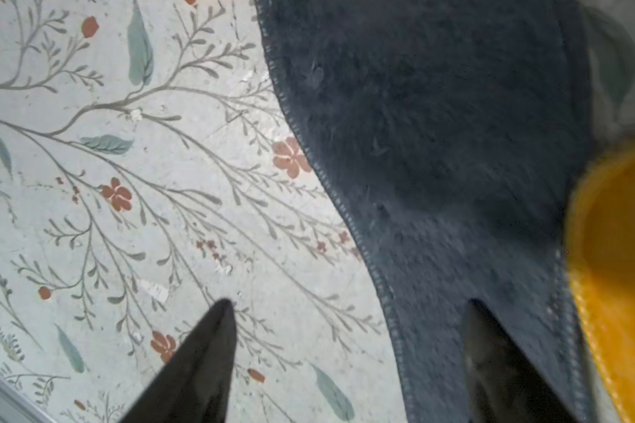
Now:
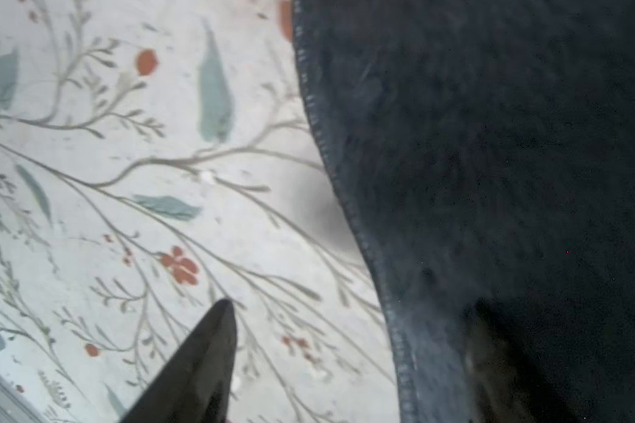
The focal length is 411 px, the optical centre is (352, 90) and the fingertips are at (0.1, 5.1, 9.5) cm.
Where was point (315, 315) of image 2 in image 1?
[218, 217]
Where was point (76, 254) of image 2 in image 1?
[32, 201]
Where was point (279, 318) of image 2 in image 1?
[193, 226]
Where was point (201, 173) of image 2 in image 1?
[131, 112]
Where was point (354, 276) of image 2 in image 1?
[242, 178]
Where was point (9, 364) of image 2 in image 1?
out of view
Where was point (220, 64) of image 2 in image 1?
[143, 24]
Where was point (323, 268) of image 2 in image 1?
[221, 176]
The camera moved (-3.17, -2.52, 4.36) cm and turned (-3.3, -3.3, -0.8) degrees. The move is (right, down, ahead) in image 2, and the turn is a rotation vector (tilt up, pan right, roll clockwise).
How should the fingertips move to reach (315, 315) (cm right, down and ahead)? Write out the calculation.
Match in image 1: (218, 217)
Lens distortion: small
With the camera's turn undone = (218, 217) rotated by (3.3, 3.3, 0.8) degrees = (244, 188)
Shift in y = 188 - 315 = -127 px
Pixels from centre = 188 - 90 = 98 px
Depth = (focal length · move down - pixels from centre · move ahead) / shift = (411 · (-2.52) - 98 · 4.36) / (-127) = (-1035.72 - 427.28) / (-127) = -1463 / (-127) = 11.5 cm
Right of the camera ≈ -1.0 cm
Down from the camera ≈ 5.8 cm
Offset = (right, down, depth) - fingertips = (-1.0, 5.8, 11.5) - (0.1, 5.1, 9.5) = (-1.1, 0.7, 2.0) cm
Is that point where the fingertips would close? maybe
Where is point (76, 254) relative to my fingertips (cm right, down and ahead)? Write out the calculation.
Match in image 1: (32, 201)
Lens distortion: small
With the camera's turn undone = (32, 201) rotated by (3.3, 3.3, 0.8) degrees = (71, 168)
Shift in y = 168 - 254 = -86 px
Pixels from centre = 168 - 90 = 78 px
Depth = (focal length · move down - pixels from centre · move ahead) / shift = (411 · (-2.52) - 78 · 4.36) / (-86) = (-1035.72 - 340.08) / (-86) = -1375.8 / (-86) = 16.0 cm
Right of the camera ≈ -10.7 cm
Down from the camera ≈ 6.0 cm
Offset = (right, down, depth) - fingertips = (-10.7, 6.0, 16.0) - (0.1, 5.1, 9.5) = (-10.8, 0.9, 6.5) cm
Is that point where the fingertips would close? no
